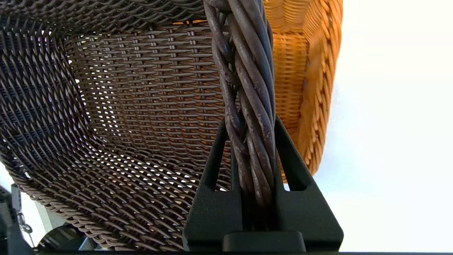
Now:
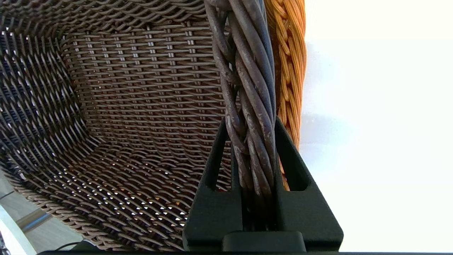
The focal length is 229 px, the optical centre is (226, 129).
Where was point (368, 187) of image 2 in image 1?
[372, 174]
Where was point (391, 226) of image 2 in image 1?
[389, 211]
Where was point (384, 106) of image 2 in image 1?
[392, 103]
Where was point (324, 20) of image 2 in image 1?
[349, 27]
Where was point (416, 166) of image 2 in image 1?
[416, 157]
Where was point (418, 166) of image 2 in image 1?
[417, 157]
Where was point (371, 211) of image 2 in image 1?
[372, 196]
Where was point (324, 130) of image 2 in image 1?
[339, 120]
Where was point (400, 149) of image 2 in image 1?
[403, 141]
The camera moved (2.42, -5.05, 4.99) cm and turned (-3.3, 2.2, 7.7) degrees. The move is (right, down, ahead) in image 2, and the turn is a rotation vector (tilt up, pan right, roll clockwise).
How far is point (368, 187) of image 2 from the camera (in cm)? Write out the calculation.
Same point in image 1: (372, 174)
Lens distortion: small
Without the rotation = (372, 174) rotated by (3.3, -2.2, -7.7) degrees = (363, 141)
Parallax in y = 141 - 187 = -46 px
Pixels from centre = 141 - 129 = 12 px
Depth = (focal length × move down - pixels from centre × move ahead) / parallax = (229 × (-5.05) - 12 × 4.99) / (-46) = (-1156.45 - 59.88) / (-46) = -1216.33 / (-46) = 26.4 cm
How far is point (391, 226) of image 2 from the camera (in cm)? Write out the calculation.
Same point in image 1: (389, 211)
Lens distortion: small
Without the rotation = (389, 211) rotated by (3.3, -2.2, -7.7) degrees = (382, 174)
Parallax in y = 174 - 226 = -52 px
Pixels from centre = 174 - 129 = 45 px
Depth = (focal length × move down - pixels from centre × move ahead) / parallax = (229 × (-5.05) - 45 × 4.99) / (-52) = (-1156.45 - 224.55) / (-52) = -1381 / (-52) = 26.6 cm
